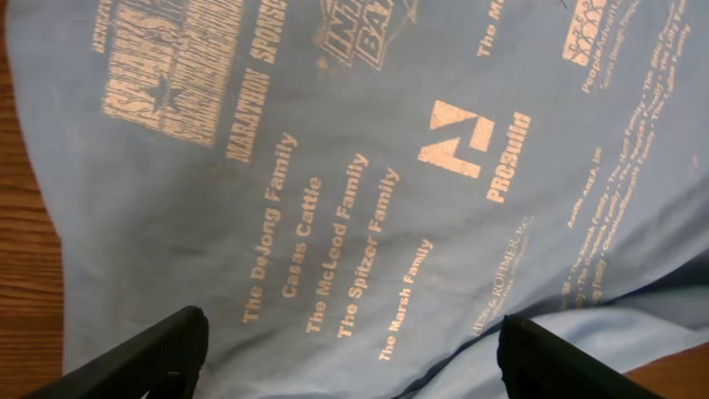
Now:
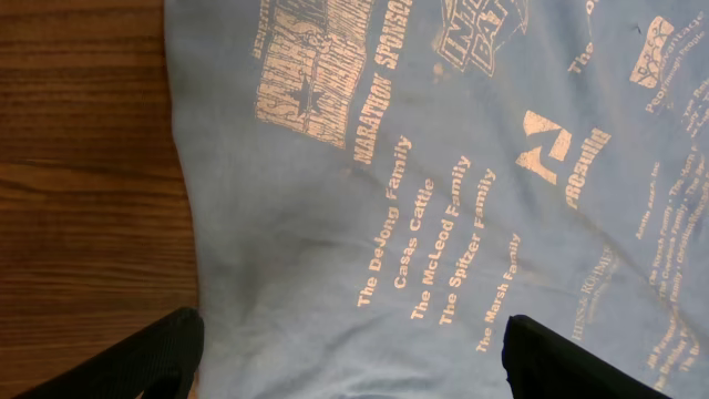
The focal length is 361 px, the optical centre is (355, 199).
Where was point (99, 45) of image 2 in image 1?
out of view
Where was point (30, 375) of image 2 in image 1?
out of view
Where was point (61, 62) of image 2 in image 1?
out of view
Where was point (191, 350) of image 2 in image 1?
on the gripper
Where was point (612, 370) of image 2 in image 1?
on the gripper
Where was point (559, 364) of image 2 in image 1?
on the gripper
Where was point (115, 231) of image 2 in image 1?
out of view
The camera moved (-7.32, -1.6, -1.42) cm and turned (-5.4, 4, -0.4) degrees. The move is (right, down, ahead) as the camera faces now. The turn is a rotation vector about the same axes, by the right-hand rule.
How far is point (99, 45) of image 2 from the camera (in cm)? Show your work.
Same point in image 1: out of view, so can't triangulate
Depth ≈ 15.8 cm
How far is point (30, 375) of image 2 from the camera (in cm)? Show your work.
Same point in image 1: out of view, so can't triangulate
Depth ≈ 19.2 cm
